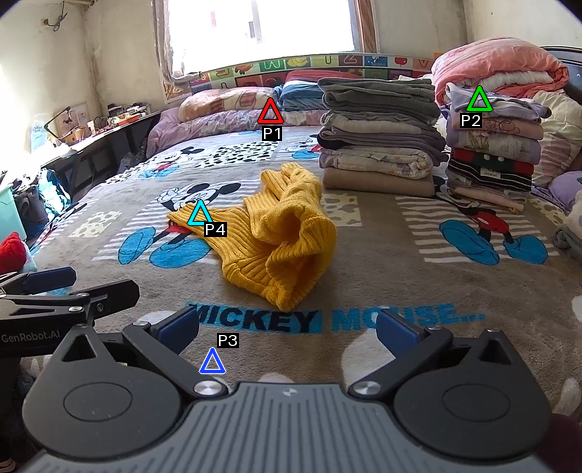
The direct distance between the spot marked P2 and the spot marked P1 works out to one hundred fifteen centimetres.
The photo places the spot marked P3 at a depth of twenty-seven centimetres.
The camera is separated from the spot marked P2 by thirty-seven centimetres.
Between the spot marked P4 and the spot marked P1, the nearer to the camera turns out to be the spot marked P4.
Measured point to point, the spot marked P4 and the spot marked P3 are thirty-three centimetres apart.
